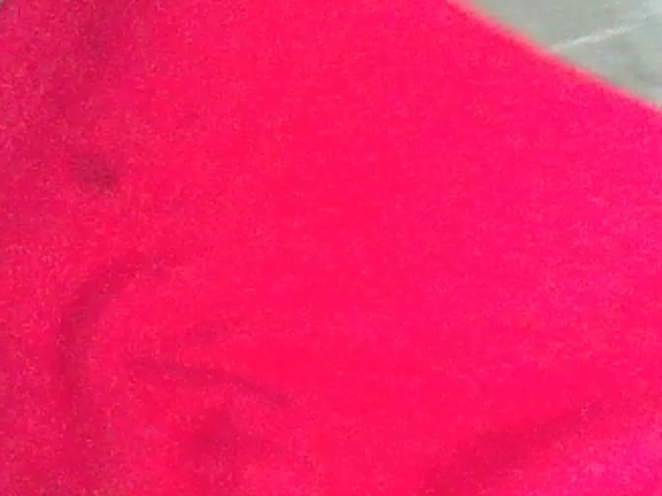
(1) please estimate depth for the spot at column 204, row 263
Use centimetres. No need to be exact.
Solution: 22 cm.
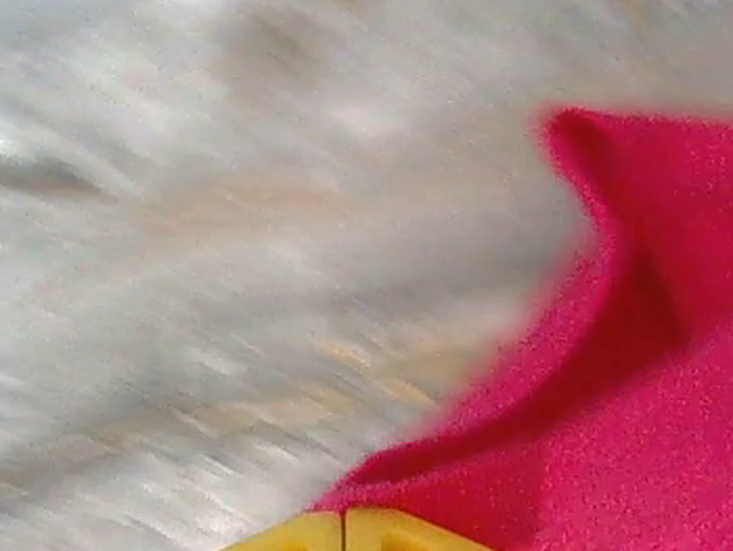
(2) please estimate depth for the spot at column 103, row 221
Use centimetres. No need to be exact.
Solution: 22 cm.
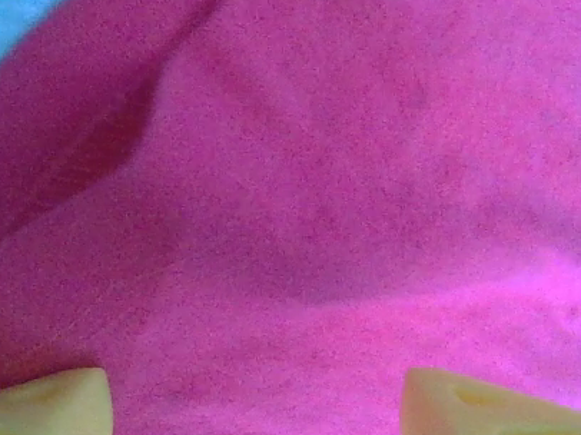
(3) please estimate depth for the spot at column 424, row 46
Use centimetres. No need to be exact.
Solution: 12 cm.
